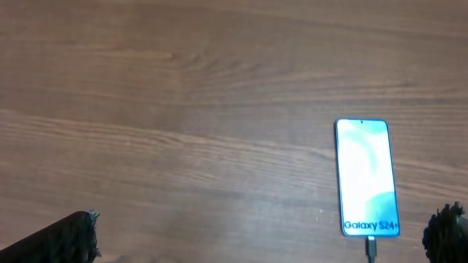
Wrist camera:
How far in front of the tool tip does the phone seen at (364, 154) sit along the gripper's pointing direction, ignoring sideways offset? It's 0.314m.
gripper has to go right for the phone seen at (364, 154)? Yes.
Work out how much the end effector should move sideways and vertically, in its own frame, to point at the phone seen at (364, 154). Move the gripper 0.156m right and 0.176m down.
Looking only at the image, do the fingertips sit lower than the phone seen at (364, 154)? Yes.
